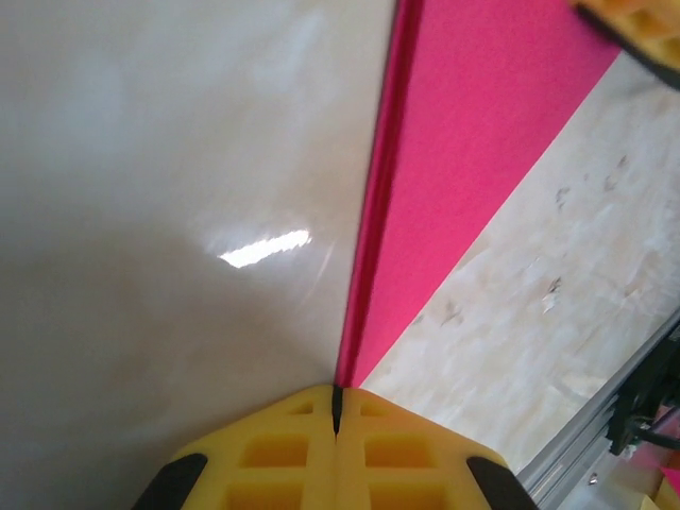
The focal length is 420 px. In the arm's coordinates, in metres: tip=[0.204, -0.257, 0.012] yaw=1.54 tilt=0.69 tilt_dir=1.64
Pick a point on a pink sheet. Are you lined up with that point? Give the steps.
Pink sheet: pixel (502, 71)
Going straight down, the gripper lands at: (330, 406)
Gap right in the image ~ 0.047 m
Gap up in the image ~ 0.070 m
Image right, in the arm's axes = (cos(yaw), sin(yaw)) = (cos(1.54), sin(1.54)) = (0.031, 1.000)
Image up, in the arm's axes = (-sin(yaw), cos(yaw)) = (-1.000, 0.031)
Move = gap right * image right + gap up * image up = 0.047 * (0.031, 1.000) + 0.070 * (-1.000, 0.031) = (-0.069, 0.049) m
Target = tip + move = (0.204, -0.257) + (-0.069, 0.049) = (0.135, -0.208) m
Length of the move = sqrt((-0.069)**2 + 0.049**2) = 0.085 m
Lined up (within 0.02 m)? 0.085 >= 0.02, so no
